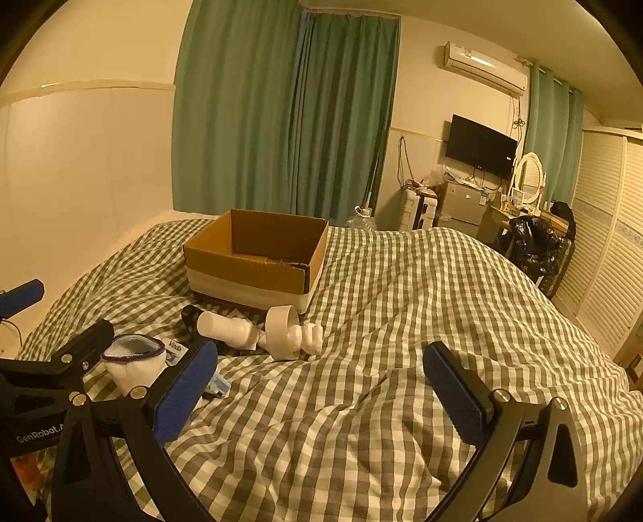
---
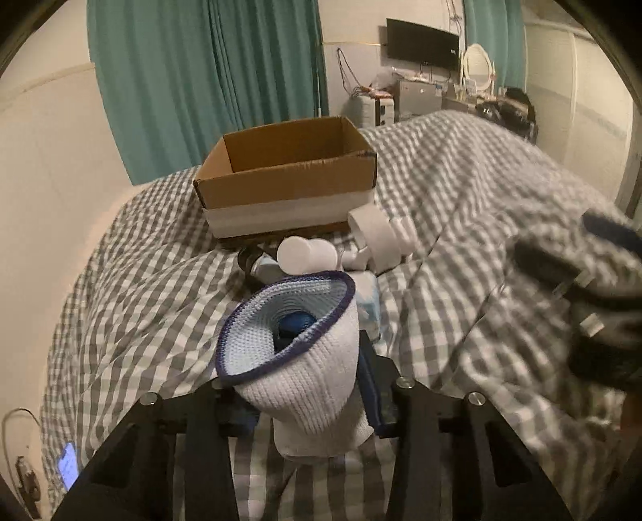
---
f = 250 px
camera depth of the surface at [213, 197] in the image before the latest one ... 52 in
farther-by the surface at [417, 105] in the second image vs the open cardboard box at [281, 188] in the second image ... 49 in
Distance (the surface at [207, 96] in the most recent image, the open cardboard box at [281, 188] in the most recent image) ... 72 in
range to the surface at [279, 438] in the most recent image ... 4 in
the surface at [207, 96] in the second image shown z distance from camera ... 54 in
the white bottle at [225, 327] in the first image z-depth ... 12 in
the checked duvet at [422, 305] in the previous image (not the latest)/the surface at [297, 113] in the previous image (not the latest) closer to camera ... the checked duvet at [422, 305] in the previous image (not the latest)
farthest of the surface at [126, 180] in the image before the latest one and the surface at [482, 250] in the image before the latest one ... the surface at [126, 180] in the image before the latest one
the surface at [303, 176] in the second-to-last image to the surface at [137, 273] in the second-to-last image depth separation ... 79 in
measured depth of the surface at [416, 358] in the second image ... 6 in
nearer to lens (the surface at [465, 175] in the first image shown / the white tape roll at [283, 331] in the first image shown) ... the white tape roll at [283, 331] in the first image shown
